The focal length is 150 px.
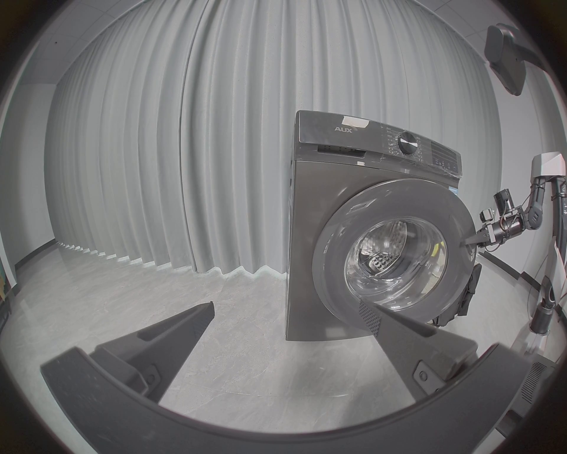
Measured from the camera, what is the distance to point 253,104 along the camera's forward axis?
71.0 centimetres

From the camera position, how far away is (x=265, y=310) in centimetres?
76.5

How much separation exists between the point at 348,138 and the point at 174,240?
3.840 feet

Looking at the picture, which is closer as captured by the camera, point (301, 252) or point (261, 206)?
point (301, 252)

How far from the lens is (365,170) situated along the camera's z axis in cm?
34.3

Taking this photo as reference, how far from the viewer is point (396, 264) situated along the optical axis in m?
0.495

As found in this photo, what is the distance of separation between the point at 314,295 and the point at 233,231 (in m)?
0.706

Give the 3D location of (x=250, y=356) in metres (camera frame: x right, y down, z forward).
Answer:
(-0.134, 0.542, 0.514)

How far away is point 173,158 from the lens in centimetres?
77.0

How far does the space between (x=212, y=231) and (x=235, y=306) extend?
49.6 cm

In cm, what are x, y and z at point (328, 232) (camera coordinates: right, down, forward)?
(11.1, 1.4, 36.9)

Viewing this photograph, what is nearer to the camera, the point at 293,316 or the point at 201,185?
the point at 293,316

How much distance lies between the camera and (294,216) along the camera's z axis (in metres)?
0.395

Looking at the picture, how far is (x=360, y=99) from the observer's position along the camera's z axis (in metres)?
0.700

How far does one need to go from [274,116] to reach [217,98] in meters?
0.361

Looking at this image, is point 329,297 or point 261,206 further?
point 261,206

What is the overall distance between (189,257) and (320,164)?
3.501ft

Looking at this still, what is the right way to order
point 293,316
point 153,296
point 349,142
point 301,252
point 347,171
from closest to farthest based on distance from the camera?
point 349,142, point 347,171, point 301,252, point 293,316, point 153,296

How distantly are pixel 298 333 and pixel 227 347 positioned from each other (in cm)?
32.2

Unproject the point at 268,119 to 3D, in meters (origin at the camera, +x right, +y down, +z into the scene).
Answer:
(-0.079, -0.602, 0.751)

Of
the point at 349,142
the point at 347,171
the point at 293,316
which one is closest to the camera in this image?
the point at 349,142

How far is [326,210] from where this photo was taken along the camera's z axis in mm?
384

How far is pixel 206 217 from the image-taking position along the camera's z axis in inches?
37.51
